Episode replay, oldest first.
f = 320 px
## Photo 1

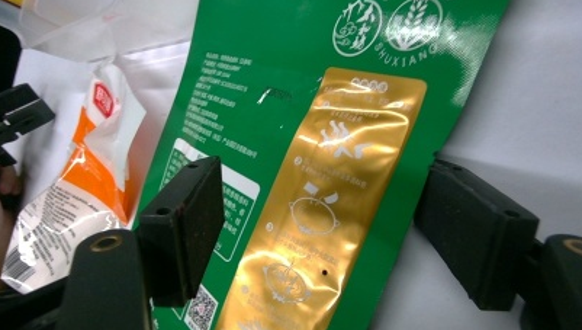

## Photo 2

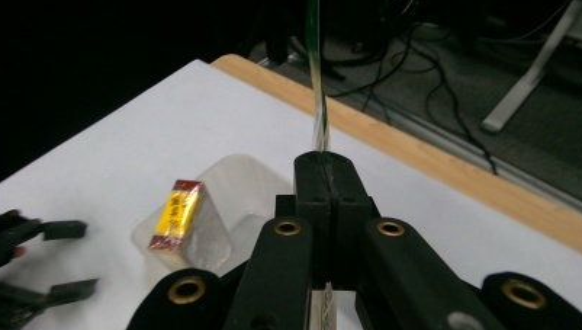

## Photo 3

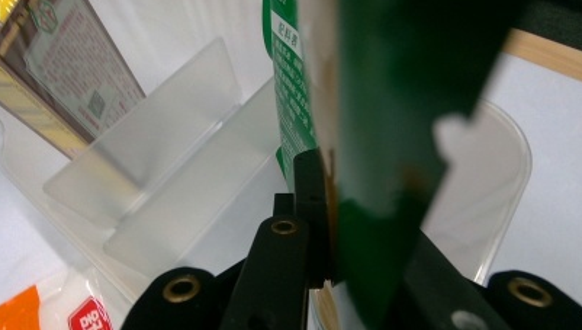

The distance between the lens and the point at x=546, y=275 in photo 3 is 177mm.
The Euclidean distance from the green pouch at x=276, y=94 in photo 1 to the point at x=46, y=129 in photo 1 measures 370mm.
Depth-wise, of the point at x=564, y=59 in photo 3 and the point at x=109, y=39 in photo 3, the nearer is the point at x=109, y=39 in photo 3.
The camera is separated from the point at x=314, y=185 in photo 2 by 91mm.
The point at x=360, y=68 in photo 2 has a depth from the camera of 1600mm.
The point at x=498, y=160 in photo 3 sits 122mm from the camera.
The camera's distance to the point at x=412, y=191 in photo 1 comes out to 102mm.
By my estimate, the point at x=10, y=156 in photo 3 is 176mm from the camera.
